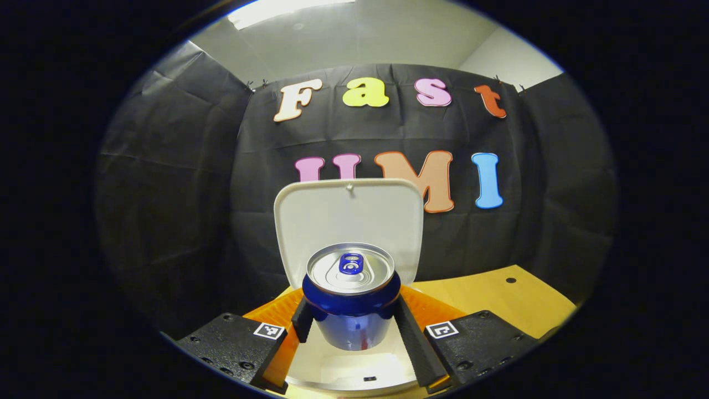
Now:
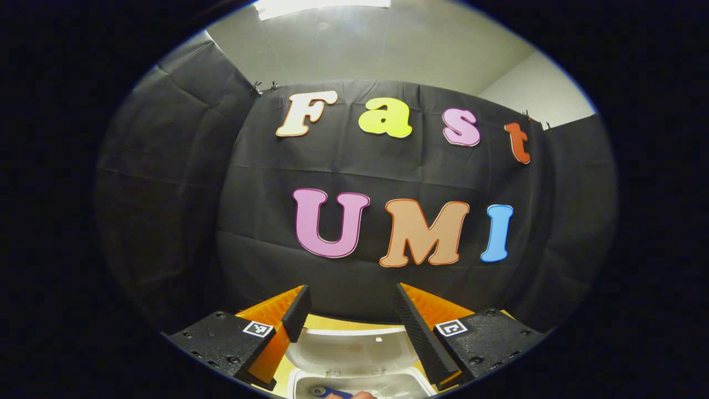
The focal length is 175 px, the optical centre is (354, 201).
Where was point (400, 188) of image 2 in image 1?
[386, 145]
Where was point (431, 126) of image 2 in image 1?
[405, 95]
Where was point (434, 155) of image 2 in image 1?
[412, 116]
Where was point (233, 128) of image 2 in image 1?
[235, 121]
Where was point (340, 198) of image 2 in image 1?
[335, 160]
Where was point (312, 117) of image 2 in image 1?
[303, 102]
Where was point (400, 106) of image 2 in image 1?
[376, 82]
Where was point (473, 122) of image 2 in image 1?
[443, 87]
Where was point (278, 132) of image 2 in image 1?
[275, 118]
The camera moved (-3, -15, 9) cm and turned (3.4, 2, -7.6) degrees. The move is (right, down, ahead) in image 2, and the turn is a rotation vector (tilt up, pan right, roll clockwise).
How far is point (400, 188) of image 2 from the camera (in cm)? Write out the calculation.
Match in image 1: (386, 145)
Lens distortion: too large to triangulate
Depth by eye: about 62.5 cm
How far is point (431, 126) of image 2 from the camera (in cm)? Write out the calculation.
Match in image 1: (405, 95)
Lens distortion: too large to triangulate
Depth by eye: about 63.1 cm
